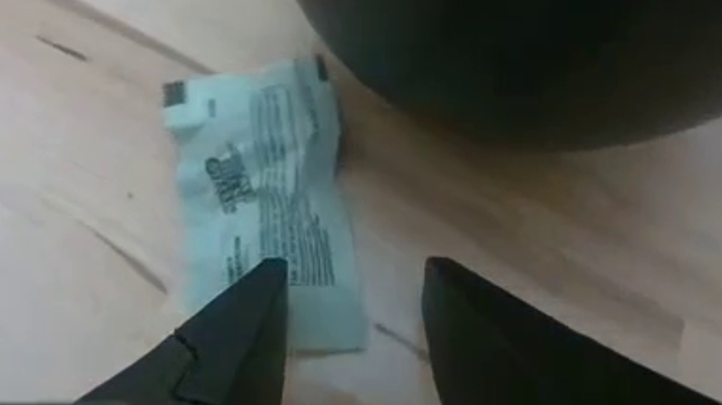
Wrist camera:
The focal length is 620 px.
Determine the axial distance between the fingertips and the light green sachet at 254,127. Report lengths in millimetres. 32 mm
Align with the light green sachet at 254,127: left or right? left
